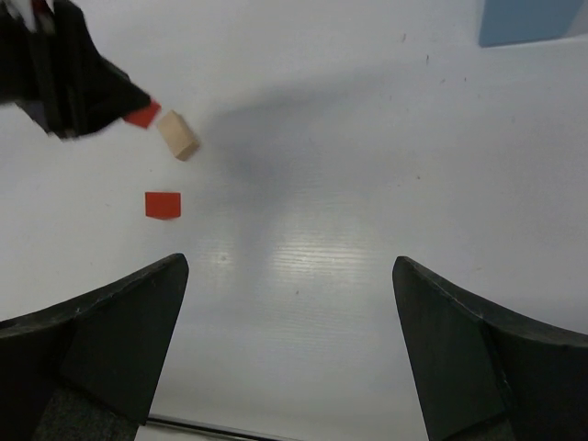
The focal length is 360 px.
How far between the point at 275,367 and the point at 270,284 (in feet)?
0.27

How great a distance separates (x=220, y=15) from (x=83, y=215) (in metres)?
0.32

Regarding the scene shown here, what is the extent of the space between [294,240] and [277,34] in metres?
0.24

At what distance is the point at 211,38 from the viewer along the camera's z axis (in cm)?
45.3

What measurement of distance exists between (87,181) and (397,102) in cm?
40.8

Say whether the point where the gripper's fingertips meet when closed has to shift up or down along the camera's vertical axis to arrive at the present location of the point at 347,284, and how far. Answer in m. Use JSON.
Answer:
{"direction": "down", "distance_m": 0.044}

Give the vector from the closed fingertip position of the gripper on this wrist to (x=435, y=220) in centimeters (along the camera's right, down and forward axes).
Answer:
(12.6, -1.6, 17.7)

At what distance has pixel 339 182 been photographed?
1.191 feet

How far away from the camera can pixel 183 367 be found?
386 mm

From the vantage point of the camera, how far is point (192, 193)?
1.378 feet

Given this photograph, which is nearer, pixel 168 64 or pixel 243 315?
pixel 243 315

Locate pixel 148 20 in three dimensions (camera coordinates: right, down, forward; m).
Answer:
(-0.215, -0.275, 0.497)

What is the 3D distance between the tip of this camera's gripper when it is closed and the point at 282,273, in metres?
0.22

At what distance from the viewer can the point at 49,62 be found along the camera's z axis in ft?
0.77

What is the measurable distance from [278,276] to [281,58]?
24.6cm

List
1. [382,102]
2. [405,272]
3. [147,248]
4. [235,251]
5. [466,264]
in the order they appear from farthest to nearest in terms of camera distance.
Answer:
[147,248] > [235,251] > [382,102] > [466,264] > [405,272]

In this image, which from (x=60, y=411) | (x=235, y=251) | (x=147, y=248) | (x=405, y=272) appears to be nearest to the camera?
(x=60, y=411)

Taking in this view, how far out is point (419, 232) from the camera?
32.9 cm

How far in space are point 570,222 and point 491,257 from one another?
0.216 feet

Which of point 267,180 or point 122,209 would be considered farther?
point 122,209

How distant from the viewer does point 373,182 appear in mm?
351

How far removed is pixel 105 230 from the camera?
17.96 inches

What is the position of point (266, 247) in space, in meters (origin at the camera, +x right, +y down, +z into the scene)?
(-0.037, 0.031, 0.377)

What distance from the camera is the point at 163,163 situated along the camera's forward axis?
443 millimetres

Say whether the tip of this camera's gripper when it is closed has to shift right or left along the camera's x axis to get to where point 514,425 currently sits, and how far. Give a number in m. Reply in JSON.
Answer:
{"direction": "right", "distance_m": 0.046}

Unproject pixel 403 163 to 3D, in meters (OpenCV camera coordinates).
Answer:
(0.097, -0.053, 0.344)

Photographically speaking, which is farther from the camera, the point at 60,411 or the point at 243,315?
the point at 243,315
